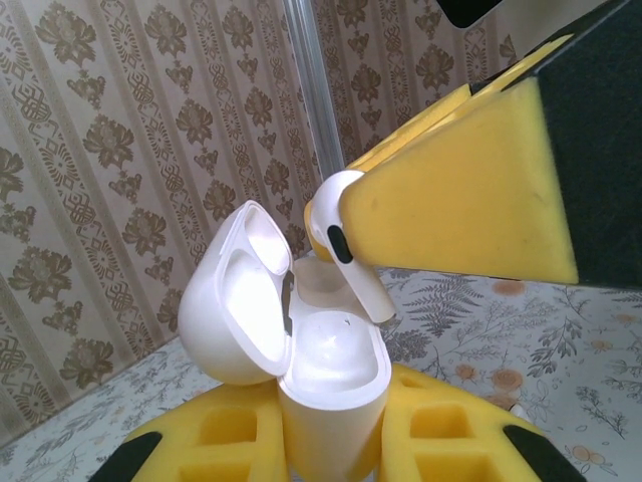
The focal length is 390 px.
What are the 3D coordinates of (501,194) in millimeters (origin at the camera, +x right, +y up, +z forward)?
(29, 8, 63)

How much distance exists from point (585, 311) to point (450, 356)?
16.6 centimetres

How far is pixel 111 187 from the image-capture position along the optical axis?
547 mm

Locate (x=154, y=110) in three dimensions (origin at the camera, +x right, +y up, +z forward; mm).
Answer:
(-256, 197, 587)

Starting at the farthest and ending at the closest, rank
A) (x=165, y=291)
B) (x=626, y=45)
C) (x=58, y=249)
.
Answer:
(x=165, y=291) → (x=58, y=249) → (x=626, y=45)

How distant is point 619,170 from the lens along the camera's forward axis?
0.207 feet

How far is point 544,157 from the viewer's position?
6.1 centimetres

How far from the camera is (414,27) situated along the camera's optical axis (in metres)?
0.649

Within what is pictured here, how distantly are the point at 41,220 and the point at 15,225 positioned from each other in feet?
0.088

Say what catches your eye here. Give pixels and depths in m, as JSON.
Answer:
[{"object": "white charging case", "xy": [332, 372], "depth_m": 0.072}]

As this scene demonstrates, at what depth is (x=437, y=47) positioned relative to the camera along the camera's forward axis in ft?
2.097

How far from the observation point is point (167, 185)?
60.8cm

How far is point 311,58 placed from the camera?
78.4cm

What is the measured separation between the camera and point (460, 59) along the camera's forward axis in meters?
0.624

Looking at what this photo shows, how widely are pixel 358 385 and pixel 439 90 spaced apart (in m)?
0.687

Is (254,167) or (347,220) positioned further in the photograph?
(254,167)

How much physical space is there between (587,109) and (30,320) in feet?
1.969

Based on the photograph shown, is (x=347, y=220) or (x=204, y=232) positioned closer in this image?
(x=347, y=220)
